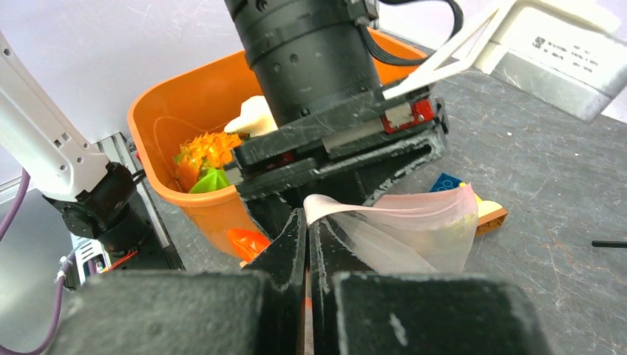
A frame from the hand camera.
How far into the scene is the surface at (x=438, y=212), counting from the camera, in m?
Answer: Around 0.155 m
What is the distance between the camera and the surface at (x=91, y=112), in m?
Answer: Around 0.643 m
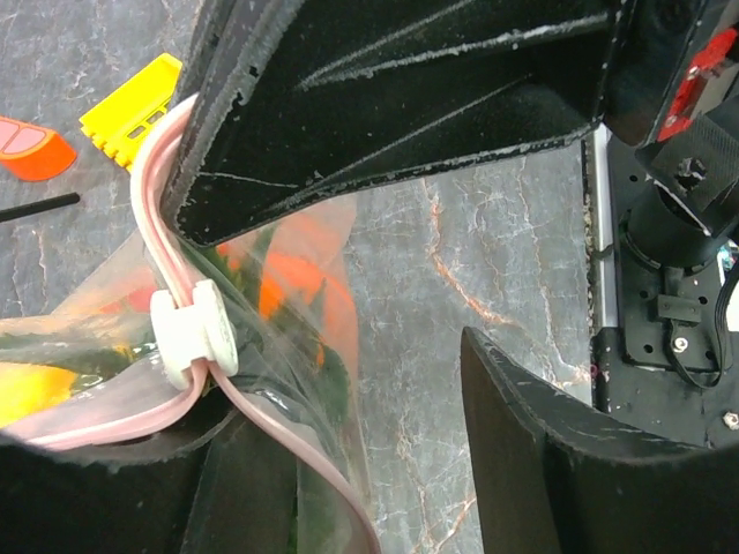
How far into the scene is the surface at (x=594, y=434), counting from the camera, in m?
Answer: Around 0.072 m
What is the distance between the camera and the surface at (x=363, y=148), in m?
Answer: Around 0.092 m
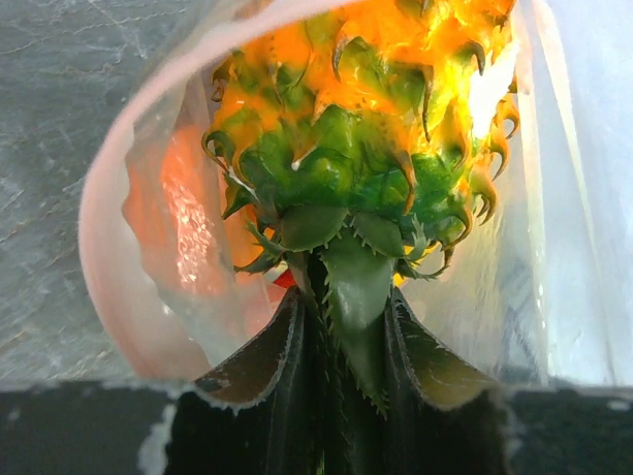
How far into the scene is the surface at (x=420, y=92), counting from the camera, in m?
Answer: Around 0.105 m
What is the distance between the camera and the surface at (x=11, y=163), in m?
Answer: Around 0.275 m
